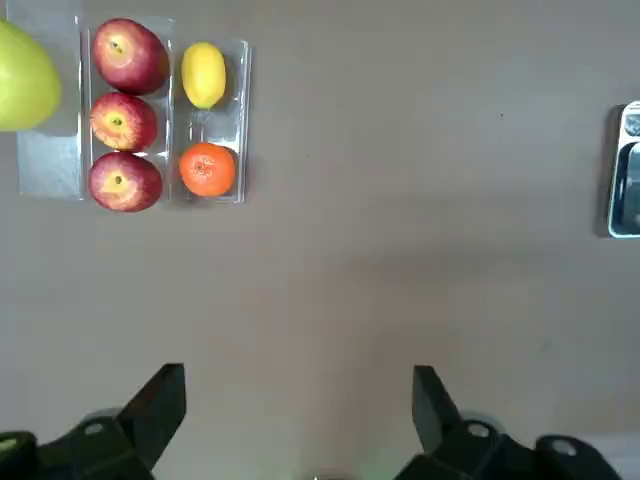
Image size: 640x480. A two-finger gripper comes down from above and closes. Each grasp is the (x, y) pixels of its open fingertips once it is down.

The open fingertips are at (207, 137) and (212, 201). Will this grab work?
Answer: Yes

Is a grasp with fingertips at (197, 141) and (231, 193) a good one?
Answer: Yes

